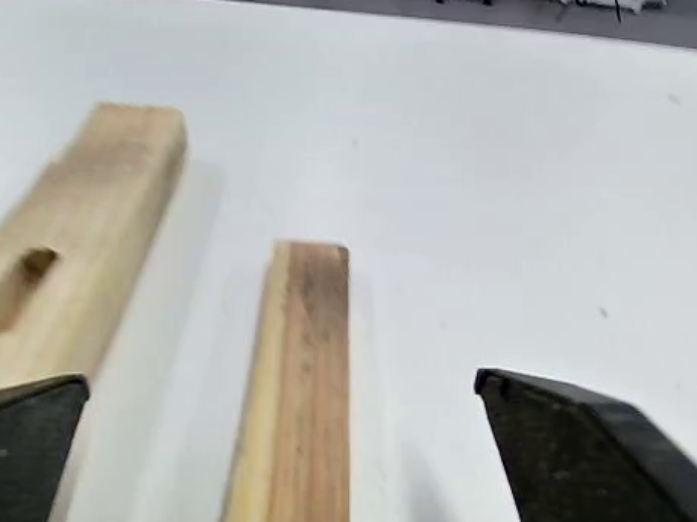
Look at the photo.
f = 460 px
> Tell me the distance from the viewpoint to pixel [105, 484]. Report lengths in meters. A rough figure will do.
0.10 meters
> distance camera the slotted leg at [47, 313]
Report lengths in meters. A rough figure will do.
0.11 meters
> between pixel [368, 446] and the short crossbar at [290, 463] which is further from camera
pixel [368, 446]
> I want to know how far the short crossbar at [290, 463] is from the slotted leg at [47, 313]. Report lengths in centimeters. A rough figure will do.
7 centimeters
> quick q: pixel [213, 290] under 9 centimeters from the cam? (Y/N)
N
